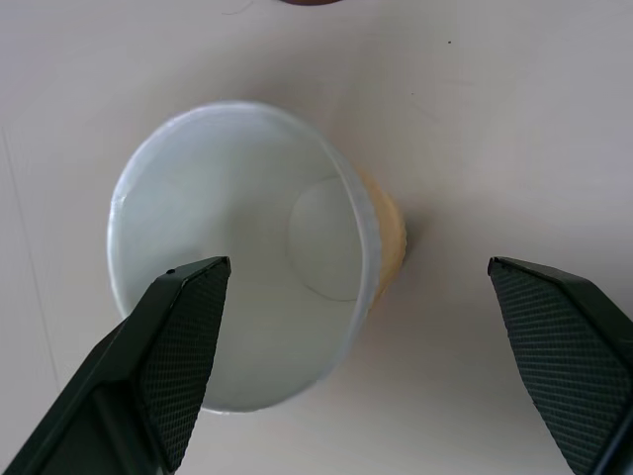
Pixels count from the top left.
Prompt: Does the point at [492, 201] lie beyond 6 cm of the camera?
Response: Yes.

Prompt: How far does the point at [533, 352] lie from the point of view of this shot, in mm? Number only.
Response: 84

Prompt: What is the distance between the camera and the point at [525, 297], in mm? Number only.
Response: 87

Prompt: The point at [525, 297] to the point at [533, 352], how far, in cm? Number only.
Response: 1.2

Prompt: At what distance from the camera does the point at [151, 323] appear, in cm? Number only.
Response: 6.5

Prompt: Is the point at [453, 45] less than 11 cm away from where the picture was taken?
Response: No.

